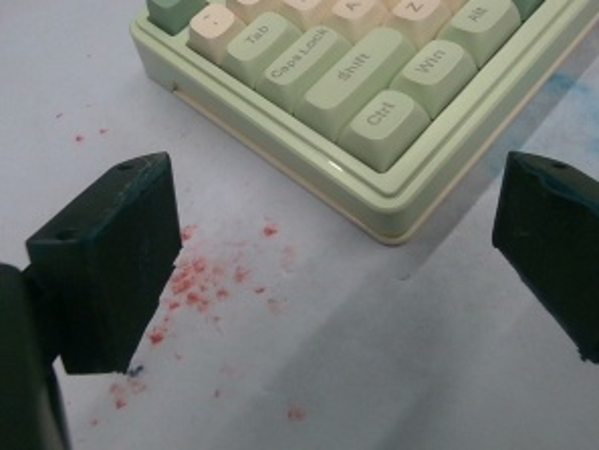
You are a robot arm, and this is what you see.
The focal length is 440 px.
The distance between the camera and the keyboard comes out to 5.2 inches.
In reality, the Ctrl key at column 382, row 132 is 0.9 inches wide.
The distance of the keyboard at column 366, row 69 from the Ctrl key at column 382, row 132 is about 0.9 inches.
